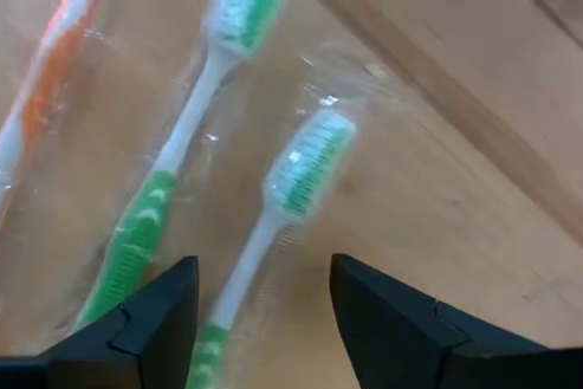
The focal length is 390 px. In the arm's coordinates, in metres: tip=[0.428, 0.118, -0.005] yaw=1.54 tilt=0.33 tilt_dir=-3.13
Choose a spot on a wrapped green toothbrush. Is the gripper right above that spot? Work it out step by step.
Wrapped green toothbrush: pixel (303, 177)
Spot straight below the gripper: (272, 274)
Error right in the image: about 0.008 m
Error up in the image: about 0.027 m
Image right, in the arm's axes = (cos(yaw), sin(yaw)) = (cos(1.54), sin(1.54)) = (0.031, 1.000)
Image up, in the arm's axes = (-sin(yaw), cos(yaw)) = (-1.000, 0.031)
Move = error right * image right + error up * image up = 0.008 * (0.031, 1.000) + 0.027 * (-1.000, 0.031) = (-0.027, 0.009) m
Target = tip + move = (0.428, 0.118) + (-0.027, 0.009) = (0.401, 0.127) m
Distance to move = sqrt((-0.027)^2 + 0.009^2) = 0.028 m
Lined up (within 0.02 m)? 0.028 >= 0.02, so no
